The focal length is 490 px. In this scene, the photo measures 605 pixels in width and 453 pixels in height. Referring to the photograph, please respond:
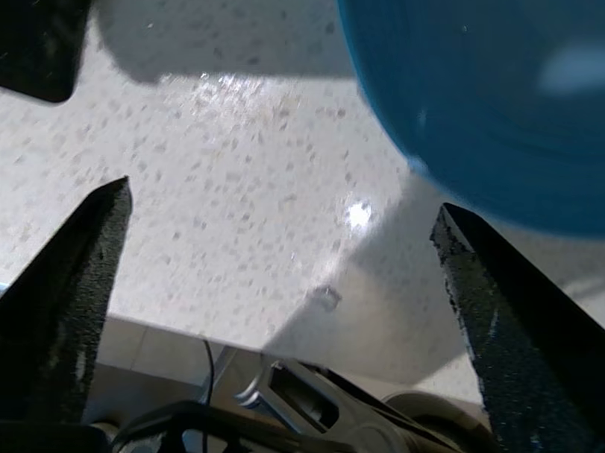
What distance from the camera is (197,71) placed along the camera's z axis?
0.148 meters

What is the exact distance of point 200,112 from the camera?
15.7cm

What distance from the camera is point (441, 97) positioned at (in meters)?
0.154

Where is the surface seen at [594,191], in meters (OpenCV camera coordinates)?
(0.093, -0.011, 0.169)

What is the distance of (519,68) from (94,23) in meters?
0.130

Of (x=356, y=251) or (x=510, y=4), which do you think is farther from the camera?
(x=356, y=251)

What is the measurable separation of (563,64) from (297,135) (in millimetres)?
85

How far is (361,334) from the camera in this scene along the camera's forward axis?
0.799 feet

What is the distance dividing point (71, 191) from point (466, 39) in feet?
0.462

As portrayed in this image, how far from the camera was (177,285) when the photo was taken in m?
0.207

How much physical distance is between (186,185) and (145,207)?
19 mm

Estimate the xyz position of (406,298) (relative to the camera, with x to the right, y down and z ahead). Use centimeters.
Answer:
(4.7, 3.3, 23.0)

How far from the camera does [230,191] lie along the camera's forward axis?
0.179m

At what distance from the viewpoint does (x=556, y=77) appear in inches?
6.42

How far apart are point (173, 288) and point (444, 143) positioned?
0.125m

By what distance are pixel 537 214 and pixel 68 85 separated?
150 mm

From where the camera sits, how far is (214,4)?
0.137 meters

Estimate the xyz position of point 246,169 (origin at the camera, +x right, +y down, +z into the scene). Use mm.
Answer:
(-21, -21, 174)

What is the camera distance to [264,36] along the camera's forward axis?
145 millimetres

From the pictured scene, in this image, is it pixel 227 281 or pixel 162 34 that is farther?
pixel 227 281

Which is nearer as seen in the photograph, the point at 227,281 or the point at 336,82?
the point at 336,82
